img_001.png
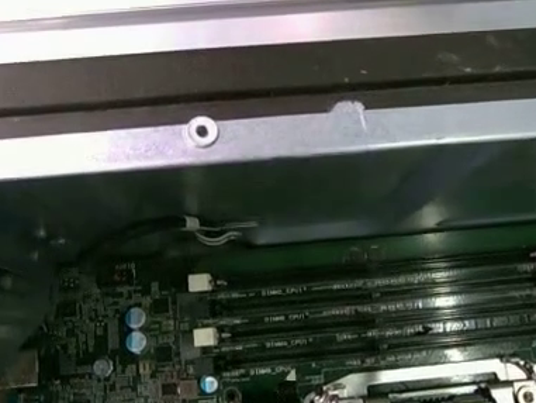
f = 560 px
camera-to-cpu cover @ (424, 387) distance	22.1 cm
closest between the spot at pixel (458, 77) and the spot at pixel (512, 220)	the spot at pixel (458, 77)
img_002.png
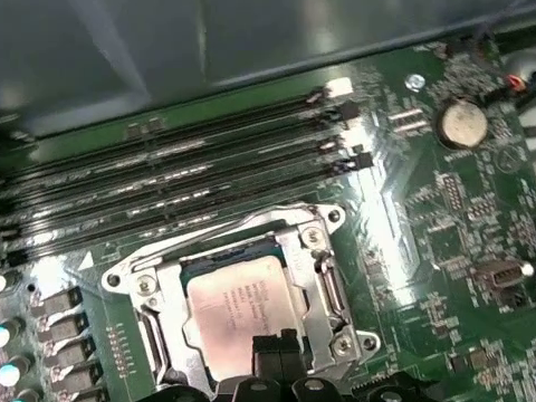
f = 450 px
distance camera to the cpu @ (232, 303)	17.6 cm
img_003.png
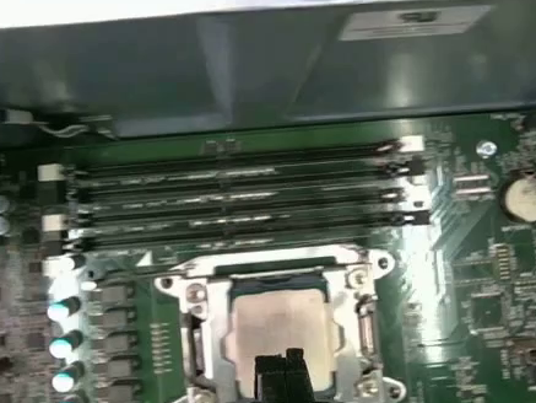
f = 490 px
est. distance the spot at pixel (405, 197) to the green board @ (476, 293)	5.6 cm
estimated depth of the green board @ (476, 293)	21.9 cm
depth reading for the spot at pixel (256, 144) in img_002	18.3 cm
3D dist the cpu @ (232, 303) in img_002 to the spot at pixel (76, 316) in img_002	6.1 cm
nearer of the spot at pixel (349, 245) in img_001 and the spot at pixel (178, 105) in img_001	the spot at pixel (178, 105) in img_001
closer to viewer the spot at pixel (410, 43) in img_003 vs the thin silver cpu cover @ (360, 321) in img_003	the spot at pixel (410, 43) in img_003
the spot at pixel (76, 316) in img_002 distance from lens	17.2 cm
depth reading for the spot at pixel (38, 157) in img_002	17.2 cm
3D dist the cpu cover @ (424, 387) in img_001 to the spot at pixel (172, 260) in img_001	11.1 cm
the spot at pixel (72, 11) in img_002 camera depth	9.2 cm
